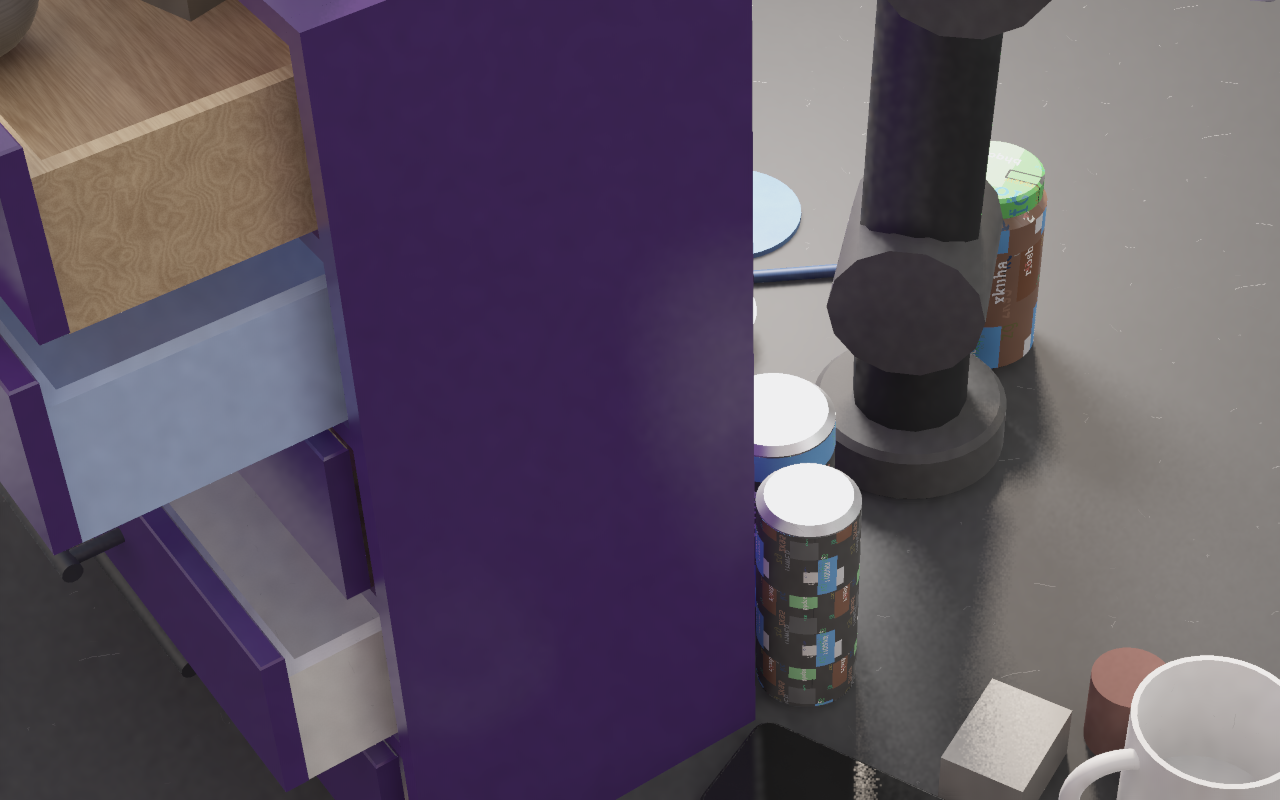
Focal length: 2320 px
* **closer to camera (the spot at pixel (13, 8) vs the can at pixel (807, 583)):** The spot at pixel (13, 8).
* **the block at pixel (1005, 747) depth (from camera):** 3.8ft.
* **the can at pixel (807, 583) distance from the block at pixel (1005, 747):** 0.4ft.
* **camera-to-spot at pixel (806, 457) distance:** 4.0ft.
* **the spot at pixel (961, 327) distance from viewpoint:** 4.1ft.
